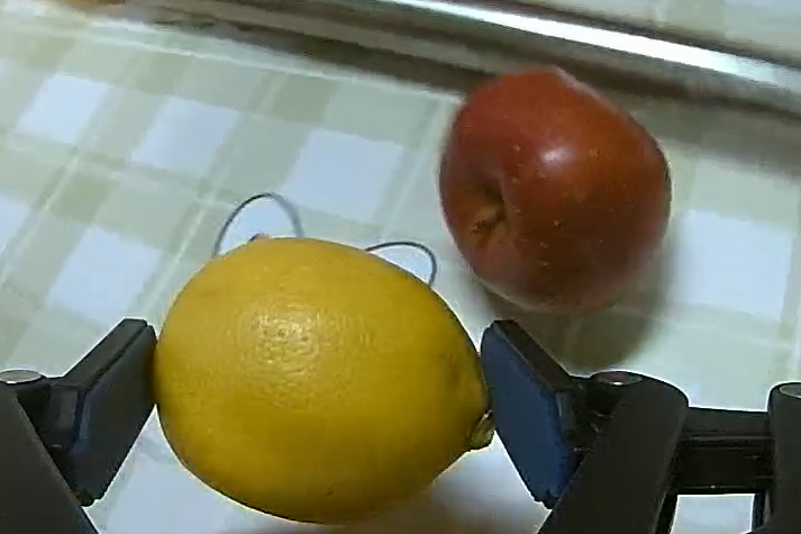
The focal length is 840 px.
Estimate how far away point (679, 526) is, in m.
0.182
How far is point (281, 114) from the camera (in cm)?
30.9
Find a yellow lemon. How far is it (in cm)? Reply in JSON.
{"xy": [318, 377], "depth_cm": 12.1}
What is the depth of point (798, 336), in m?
0.209
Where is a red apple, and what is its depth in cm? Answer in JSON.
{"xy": [553, 191], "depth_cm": 20.0}
